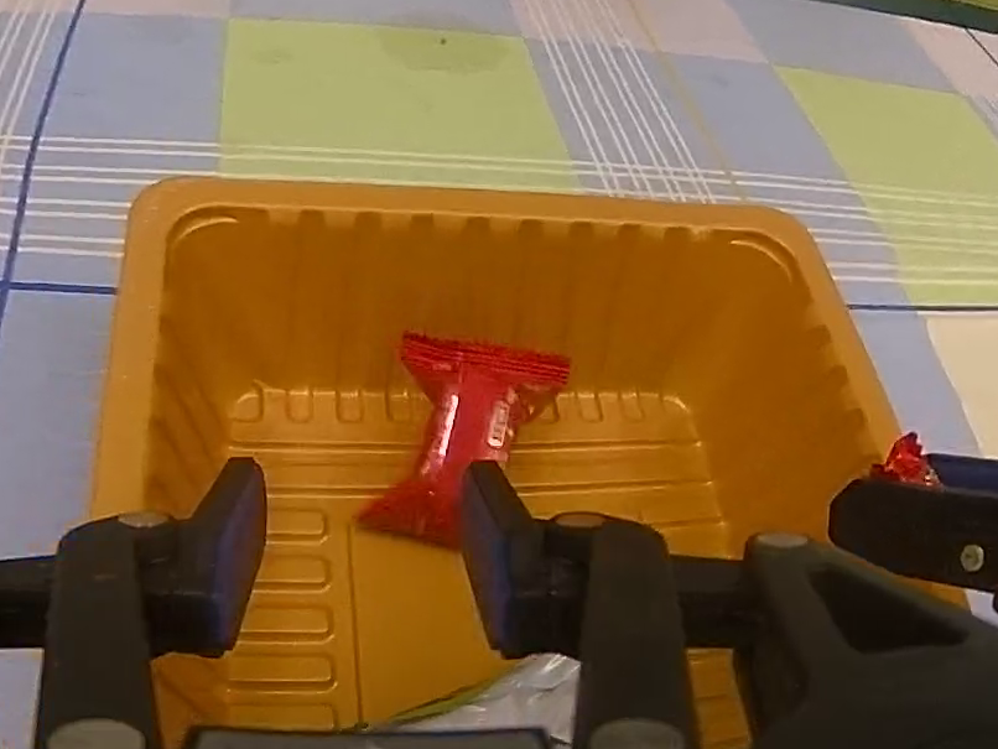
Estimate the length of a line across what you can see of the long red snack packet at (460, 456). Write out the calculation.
True span ≈ 6.0 cm
Edges: (440, 543), (488, 344)
Apparent span = √((488 - 440)² + (543 - 344)²) = 205 px
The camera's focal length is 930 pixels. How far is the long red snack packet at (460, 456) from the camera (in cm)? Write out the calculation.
Distance from the camera = focal length · true span / apparent span = 930 · 6.0 / 205 = 27.2 cm
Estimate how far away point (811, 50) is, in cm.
49.6
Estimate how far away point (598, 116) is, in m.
0.42
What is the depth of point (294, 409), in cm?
29.0
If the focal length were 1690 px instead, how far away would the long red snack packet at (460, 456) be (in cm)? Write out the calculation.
Distance from the camera = focal length · true span / apparent span = 1690 · 6.0 / 205 = 49.5 cm
